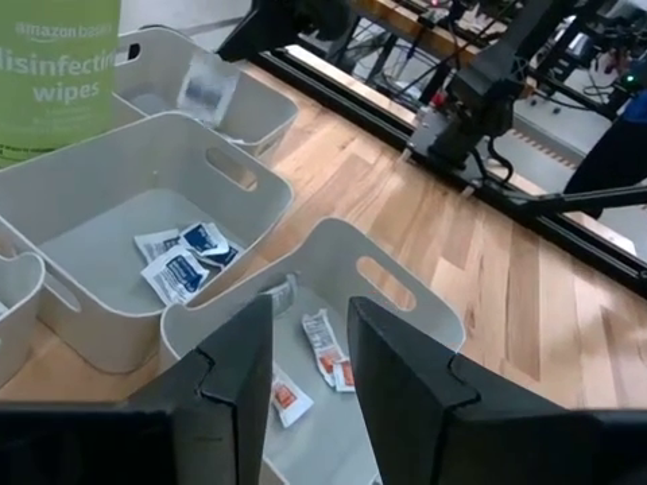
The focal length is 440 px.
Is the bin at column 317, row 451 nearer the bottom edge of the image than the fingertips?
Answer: yes
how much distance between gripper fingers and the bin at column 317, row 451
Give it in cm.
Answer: 22.1 cm
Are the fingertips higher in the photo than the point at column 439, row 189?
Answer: no
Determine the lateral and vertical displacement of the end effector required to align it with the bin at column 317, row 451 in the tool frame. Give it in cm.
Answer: 2.1 cm right; 17.6 cm down
